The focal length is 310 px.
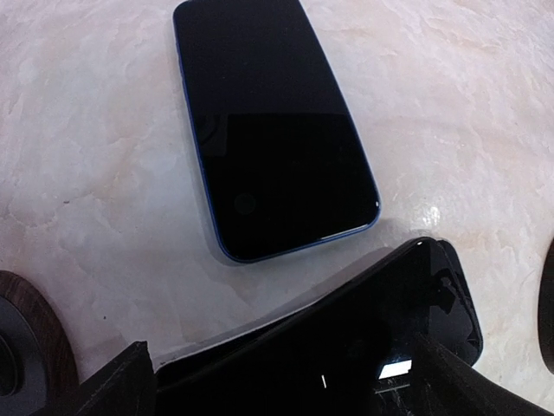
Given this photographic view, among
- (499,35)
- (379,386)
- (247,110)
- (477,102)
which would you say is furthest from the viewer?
(499,35)

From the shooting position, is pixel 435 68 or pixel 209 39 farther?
pixel 435 68

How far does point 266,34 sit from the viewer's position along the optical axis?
0.457ft

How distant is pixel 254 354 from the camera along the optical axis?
107 mm

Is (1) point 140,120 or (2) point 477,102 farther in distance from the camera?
(2) point 477,102

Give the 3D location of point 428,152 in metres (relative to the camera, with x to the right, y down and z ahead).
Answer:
(0.079, -0.029, 0.145)

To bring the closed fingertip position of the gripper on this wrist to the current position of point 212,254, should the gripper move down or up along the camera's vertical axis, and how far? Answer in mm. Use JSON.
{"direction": "up", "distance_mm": 32}

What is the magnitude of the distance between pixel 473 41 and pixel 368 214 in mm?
171

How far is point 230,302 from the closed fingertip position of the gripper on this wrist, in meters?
0.04

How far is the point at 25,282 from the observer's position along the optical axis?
0.11m

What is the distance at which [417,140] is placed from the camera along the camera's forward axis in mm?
145

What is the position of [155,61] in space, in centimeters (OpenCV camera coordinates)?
(-6.5, -7.8, 14.2)

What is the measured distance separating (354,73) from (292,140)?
6.0 cm

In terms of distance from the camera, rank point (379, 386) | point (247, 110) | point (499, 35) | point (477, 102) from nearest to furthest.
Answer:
point (379, 386)
point (247, 110)
point (477, 102)
point (499, 35)

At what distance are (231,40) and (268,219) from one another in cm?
9.2

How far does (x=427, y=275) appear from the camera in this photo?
0.393 feet

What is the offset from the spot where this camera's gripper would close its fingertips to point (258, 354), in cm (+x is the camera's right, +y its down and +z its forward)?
(-0.9, 0.5, 1.3)

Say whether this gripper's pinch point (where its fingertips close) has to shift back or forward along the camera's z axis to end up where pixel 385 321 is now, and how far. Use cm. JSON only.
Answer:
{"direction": "forward", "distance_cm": 1.9}

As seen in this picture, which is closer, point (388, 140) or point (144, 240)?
point (144, 240)

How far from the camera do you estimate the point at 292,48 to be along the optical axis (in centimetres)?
13.9

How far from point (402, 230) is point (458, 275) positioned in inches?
1.37

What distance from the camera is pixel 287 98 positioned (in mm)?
133

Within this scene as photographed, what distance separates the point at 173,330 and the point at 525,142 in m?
0.23

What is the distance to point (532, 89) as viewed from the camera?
0.17m

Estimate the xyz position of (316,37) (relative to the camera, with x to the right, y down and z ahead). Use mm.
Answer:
(20, -89, 141)

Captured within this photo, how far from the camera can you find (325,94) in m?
0.14

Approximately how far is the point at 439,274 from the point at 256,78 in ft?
0.40
